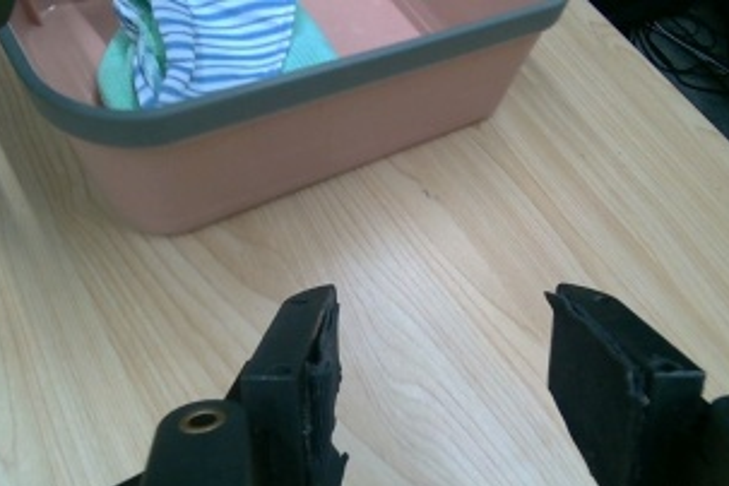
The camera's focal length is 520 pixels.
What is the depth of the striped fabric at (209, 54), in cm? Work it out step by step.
Physical size ≈ 8.4 cm
Endpoints: (133, 54), (285, 54)
Apparent size = 285 - 133 = 152 px
Distance = focal length × physical size / apparent size = 520 × 8.4 / 152 = 28.7 cm
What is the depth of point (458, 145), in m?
0.327
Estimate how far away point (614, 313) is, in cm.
8.7
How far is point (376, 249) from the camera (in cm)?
28.0
